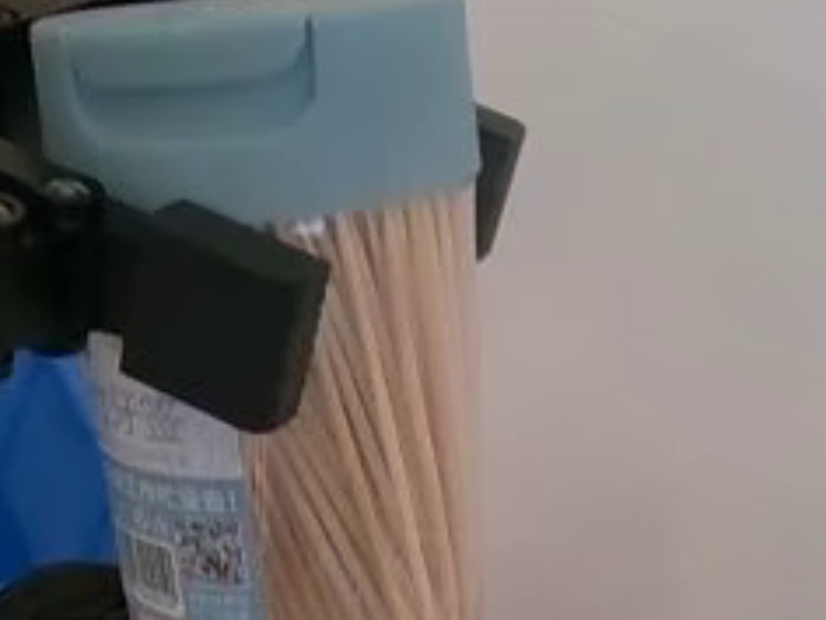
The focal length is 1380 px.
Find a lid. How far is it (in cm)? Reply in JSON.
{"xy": [264, 106], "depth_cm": 13.8}
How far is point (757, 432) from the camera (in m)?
0.414
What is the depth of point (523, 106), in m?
0.481
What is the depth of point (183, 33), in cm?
13.4
